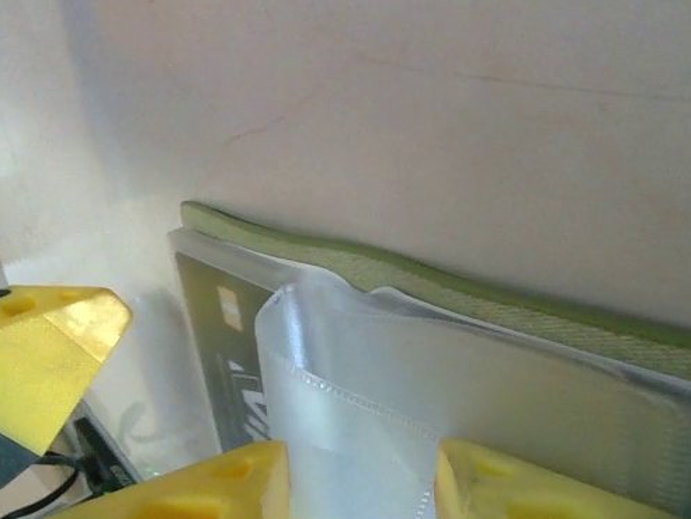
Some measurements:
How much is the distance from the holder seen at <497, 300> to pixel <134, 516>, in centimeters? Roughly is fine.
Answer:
roughly 6 cm
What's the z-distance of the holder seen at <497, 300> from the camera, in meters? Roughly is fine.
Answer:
About 0.09 m.
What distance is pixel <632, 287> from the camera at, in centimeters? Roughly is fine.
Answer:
Looks like 7 cm.
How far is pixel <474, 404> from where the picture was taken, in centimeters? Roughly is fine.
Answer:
I'd estimate 9 cm.
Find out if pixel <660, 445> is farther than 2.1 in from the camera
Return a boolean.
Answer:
True
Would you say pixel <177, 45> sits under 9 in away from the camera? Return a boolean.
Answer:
True
